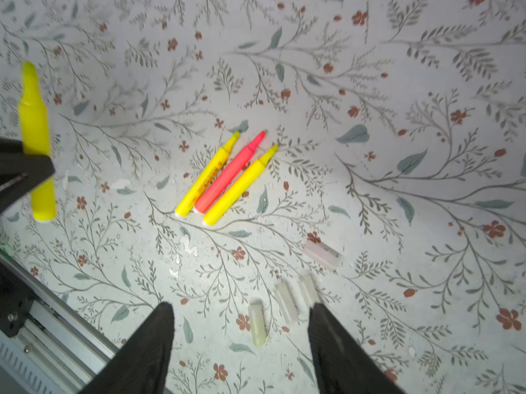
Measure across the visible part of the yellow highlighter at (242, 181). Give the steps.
Physical size ~ 11.9 cm
Edges: (206, 222), (277, 145)
Apparent size = sqrt((277 - 206)**2 + (222 - 145)**2) = 105 px
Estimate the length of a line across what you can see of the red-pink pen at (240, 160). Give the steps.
Physical size ~ 11.9 cm
Edges: (197, 211), (264, 133)
Apparent size = sqrt((264 - 197)**2 + (211 - 133)**2) = 103 px
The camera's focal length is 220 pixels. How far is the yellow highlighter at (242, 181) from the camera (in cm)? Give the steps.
Distance = focal length * physical size / apparent size = 220 * 11.9 / 105 = 24.9 cm
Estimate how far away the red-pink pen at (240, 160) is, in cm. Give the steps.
Distance = focal length * physical size / apparent size = 220 * 11.9 / 103 = 25.4 cm
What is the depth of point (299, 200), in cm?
25.5
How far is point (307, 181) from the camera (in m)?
0.255
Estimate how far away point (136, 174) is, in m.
0.311
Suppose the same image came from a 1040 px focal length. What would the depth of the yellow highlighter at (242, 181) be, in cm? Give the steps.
Distance = focal length * physical size / apparent size = 1040 * 11.9 / 105 = 117.9 cm
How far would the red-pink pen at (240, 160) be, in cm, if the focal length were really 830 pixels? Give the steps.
Distance = focal length * physical size / apparent size = 830 * 11.9 / 103 = 95.9 cm
